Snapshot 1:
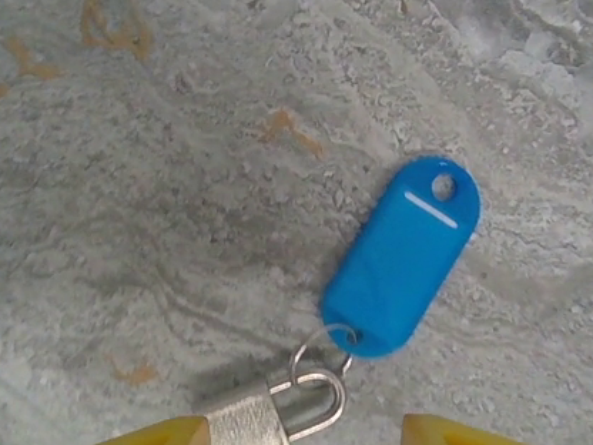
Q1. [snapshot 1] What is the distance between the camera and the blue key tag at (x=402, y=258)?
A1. Around 0.125 m.

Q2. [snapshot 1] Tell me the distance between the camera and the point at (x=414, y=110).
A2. Its depth is about 0.127 m.

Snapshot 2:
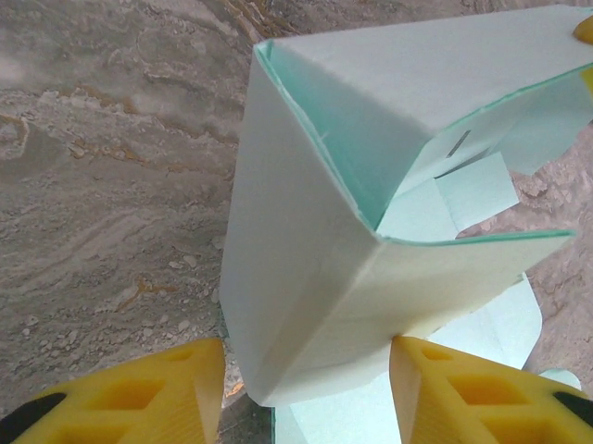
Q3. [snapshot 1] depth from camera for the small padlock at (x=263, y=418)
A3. It's roughly 0.120 m from the lens.

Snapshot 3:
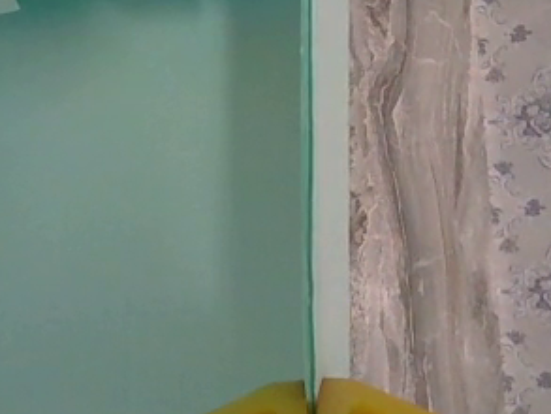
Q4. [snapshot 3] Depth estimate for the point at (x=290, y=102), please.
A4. Maybe 0.150 m.

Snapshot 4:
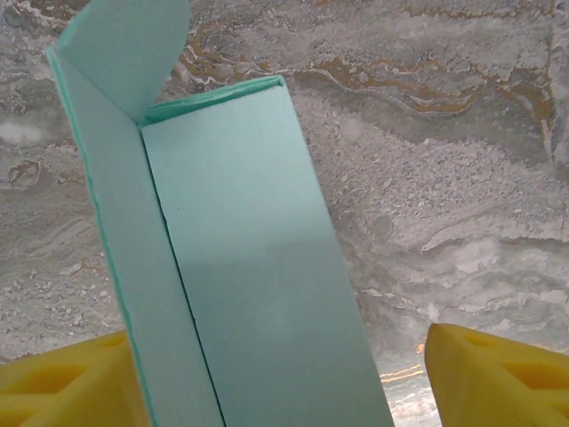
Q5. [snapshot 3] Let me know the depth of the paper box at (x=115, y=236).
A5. I'd say 0.159 m.

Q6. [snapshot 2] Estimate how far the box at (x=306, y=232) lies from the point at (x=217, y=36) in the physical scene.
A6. My estimate is 0.135 m.

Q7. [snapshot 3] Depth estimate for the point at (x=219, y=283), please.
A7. Roughly 0.153 m from the viewpoint.

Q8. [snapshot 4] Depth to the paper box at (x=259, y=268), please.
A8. Somewhere near 0.085 m.

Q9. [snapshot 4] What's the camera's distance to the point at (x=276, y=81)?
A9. It's 0.090 m away.

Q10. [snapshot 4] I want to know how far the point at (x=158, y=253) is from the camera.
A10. The point at (x=158, y=253) sits about 0.074 m away.

